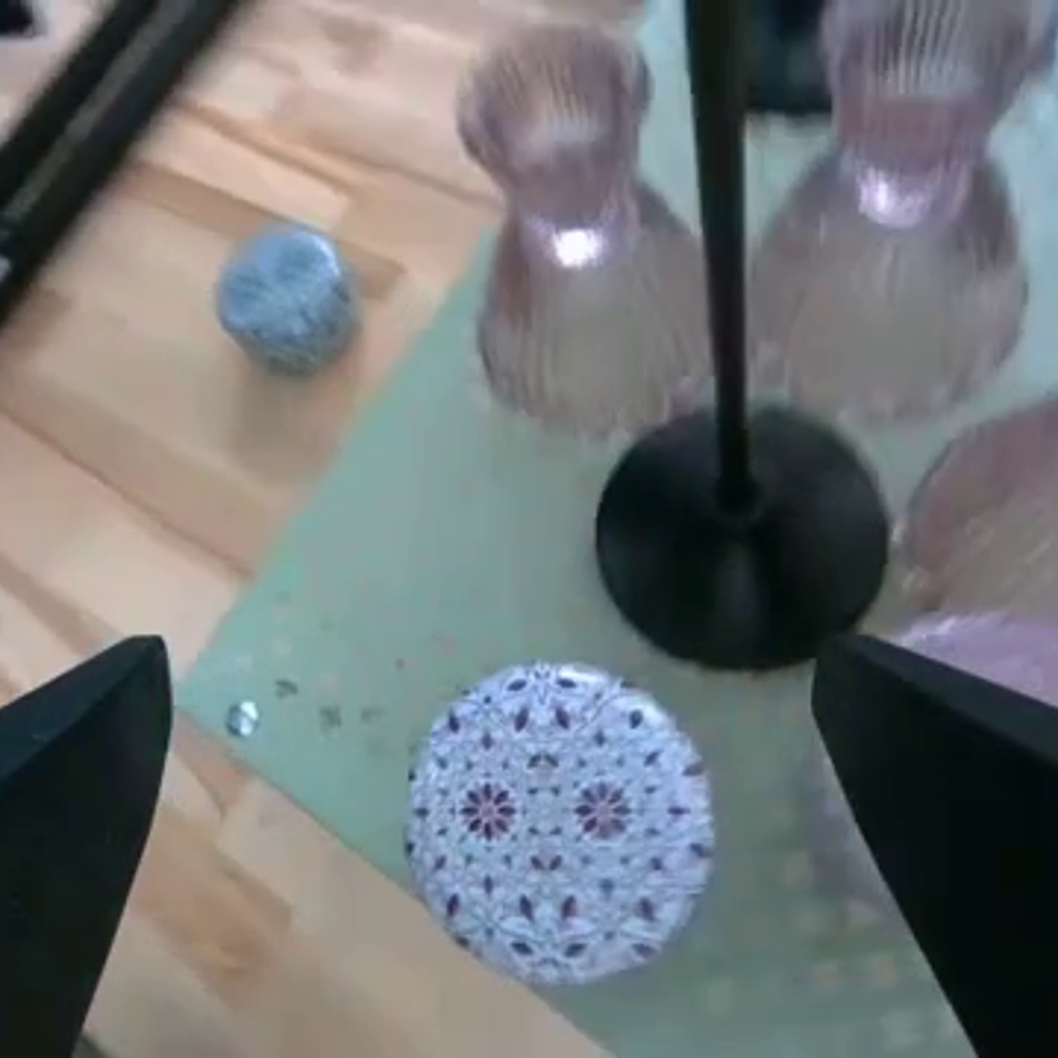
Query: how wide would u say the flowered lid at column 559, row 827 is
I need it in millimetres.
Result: 59 mm
